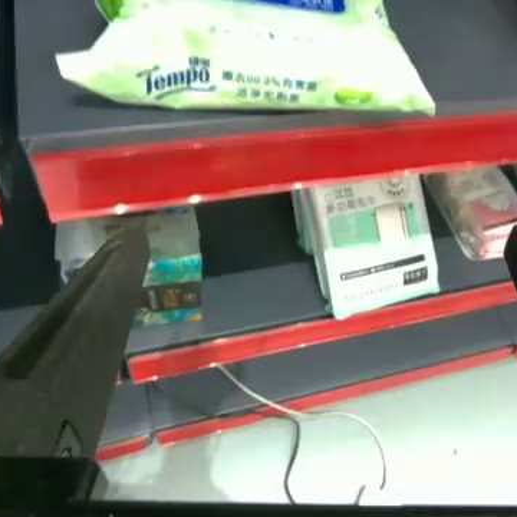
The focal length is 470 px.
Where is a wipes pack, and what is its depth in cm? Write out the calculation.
Pixel: (247, 55)
Opposite edges: (81, 50), (407, 56)
Size in pixels = sqrt((407 - 81)**2 + (56 - 50)**2) = 326 px
Actual size ~ 17.4 cm
Depth = focal length * actual size / size in pixels = 470 * 17.4 / 326 = 25.1 cm
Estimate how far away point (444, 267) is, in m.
0.753
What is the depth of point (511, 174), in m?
0.867
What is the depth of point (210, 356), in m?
0.658
